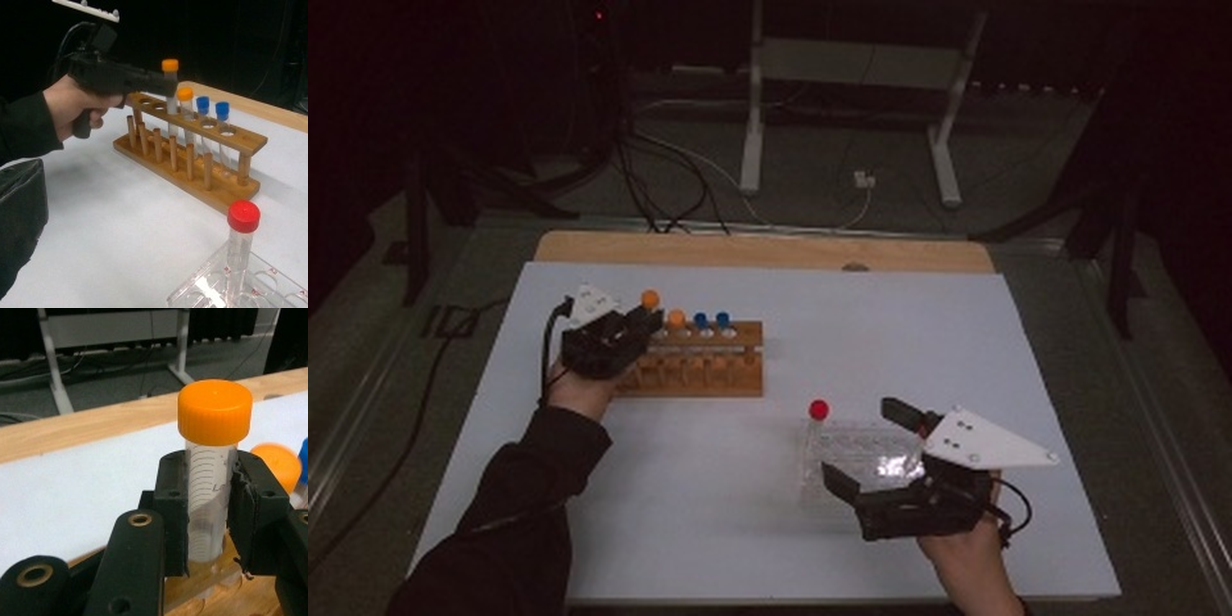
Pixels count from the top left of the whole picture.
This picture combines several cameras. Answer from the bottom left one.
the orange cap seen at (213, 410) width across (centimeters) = 1.8
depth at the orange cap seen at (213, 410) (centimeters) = 6.6
